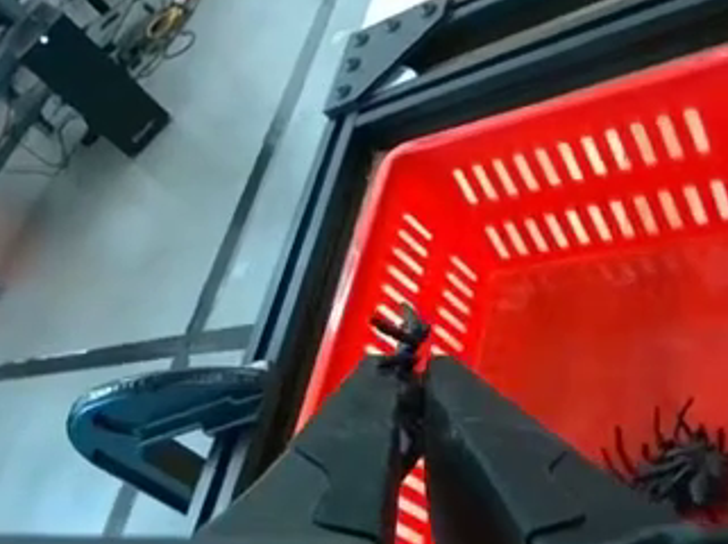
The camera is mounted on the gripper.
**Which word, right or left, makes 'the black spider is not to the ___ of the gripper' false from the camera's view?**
right

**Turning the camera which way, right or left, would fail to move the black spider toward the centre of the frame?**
left

